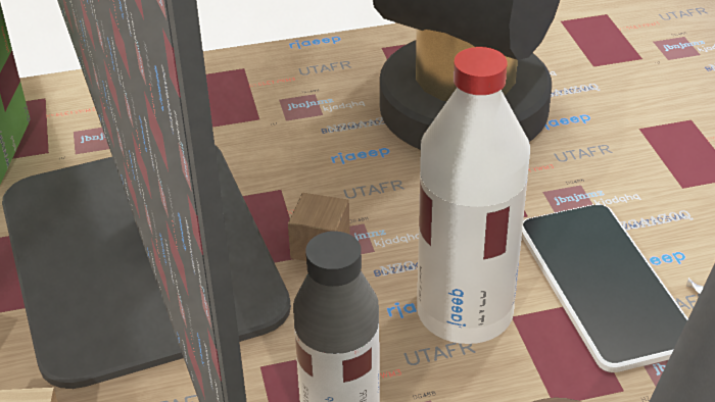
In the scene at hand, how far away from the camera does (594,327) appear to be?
743 mm

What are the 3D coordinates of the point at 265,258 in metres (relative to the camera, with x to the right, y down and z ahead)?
(-0.065, 0.041, 0.796)

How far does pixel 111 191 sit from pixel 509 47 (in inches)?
12.44

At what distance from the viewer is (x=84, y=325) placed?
0.750 m

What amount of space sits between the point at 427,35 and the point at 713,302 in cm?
61.5

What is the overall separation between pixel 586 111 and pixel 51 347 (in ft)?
1.544

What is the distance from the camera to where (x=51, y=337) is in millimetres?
743

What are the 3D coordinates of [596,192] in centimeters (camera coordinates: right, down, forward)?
(18.2, -0.7, 86.0)

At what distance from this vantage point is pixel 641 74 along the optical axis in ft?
3.207

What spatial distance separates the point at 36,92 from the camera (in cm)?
97.3

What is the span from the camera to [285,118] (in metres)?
0.938

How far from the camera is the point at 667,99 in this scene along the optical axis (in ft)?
3.115

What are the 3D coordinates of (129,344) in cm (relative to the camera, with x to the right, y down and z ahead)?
(-14.8, 9.3, 73.7)

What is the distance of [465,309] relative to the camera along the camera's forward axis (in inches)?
28.52

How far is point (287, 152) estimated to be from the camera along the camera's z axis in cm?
90.3
